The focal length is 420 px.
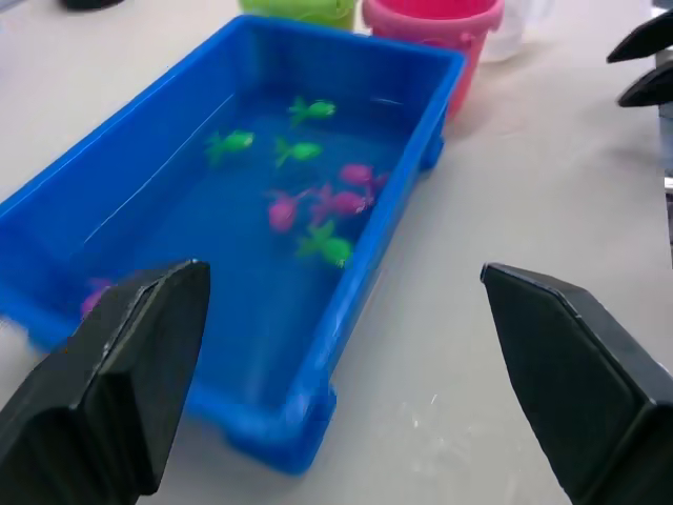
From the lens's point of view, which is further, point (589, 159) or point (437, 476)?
point (589, 159)

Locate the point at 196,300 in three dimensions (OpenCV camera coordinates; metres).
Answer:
(-0.030, 0.010, 0.089)

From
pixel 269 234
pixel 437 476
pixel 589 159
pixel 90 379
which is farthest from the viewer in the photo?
pixel 589 159

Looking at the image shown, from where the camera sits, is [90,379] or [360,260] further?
[360,260]

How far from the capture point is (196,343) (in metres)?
0.089

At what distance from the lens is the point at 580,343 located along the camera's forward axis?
0.218 ft

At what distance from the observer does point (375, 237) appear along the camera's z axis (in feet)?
0.675

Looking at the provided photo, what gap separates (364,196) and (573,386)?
0.237m

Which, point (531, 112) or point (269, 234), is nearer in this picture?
point (269, 234)

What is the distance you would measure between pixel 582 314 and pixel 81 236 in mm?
266

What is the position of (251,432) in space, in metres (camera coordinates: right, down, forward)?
(-0.031, 0.065, 0.149)

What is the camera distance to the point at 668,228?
0.986 feet

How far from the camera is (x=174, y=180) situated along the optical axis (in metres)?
0.297

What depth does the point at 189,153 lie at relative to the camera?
1.024ft

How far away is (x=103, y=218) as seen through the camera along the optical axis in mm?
258

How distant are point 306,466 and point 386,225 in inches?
4.81

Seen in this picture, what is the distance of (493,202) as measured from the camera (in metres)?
0.310

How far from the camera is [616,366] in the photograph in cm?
6.0

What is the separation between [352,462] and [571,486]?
14.1 cm

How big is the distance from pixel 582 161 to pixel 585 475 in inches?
13.67

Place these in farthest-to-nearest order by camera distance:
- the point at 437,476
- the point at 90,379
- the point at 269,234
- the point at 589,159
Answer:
the point at 589,159
the point at 269,234
the point at 437,476
the point at 90,379

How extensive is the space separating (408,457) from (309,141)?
0.239 metres

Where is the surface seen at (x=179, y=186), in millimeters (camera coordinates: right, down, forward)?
(-113, -48, 296)
